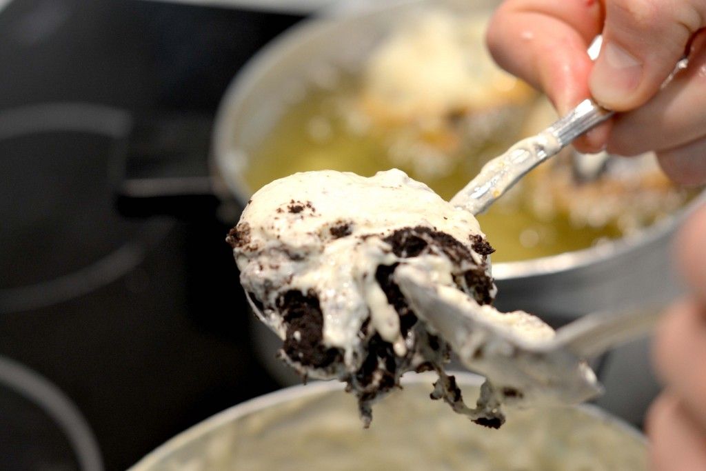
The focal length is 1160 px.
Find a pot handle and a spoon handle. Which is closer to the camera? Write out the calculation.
Pot handle: at (166, 168), depth ≈ 49.9 cm
Spoon handle: at (527, 156), depth ≈ 35.0 cm
Depths: 35.0 < 49.9
Closer to the camera: spoon handle
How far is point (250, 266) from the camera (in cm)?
31.4
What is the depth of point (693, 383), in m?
0.266
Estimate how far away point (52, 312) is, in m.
0.543
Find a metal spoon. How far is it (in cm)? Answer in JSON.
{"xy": [518, 348], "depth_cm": 27.9}
